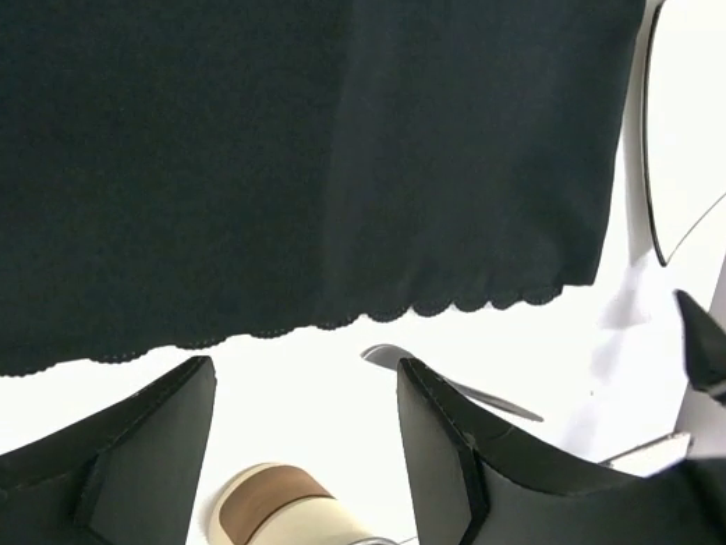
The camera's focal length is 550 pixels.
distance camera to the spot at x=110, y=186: 0.209 m
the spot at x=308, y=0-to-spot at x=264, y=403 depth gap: 0.043 m
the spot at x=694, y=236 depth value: 0.551 m
